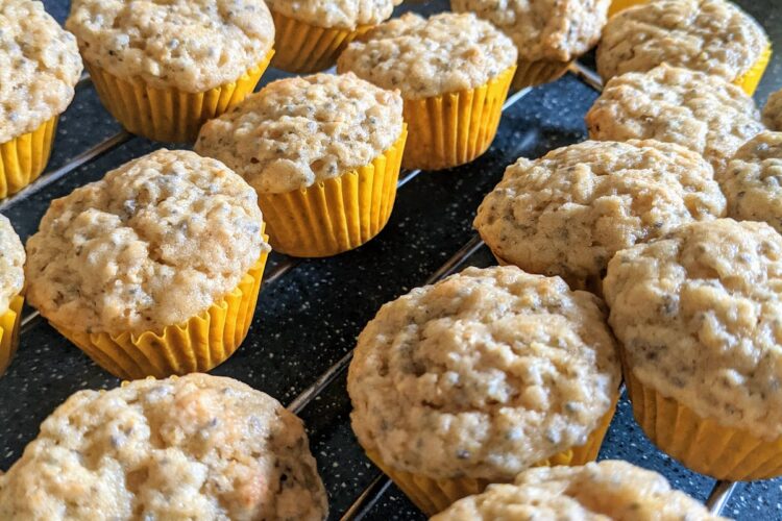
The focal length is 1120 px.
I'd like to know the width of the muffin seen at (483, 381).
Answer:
67 millimetres.
